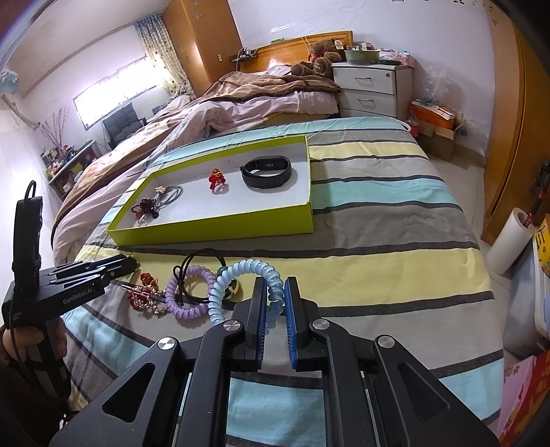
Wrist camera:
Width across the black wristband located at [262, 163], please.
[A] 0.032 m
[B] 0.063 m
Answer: [B]
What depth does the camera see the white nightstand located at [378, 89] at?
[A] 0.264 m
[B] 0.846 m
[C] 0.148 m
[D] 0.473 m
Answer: [B]
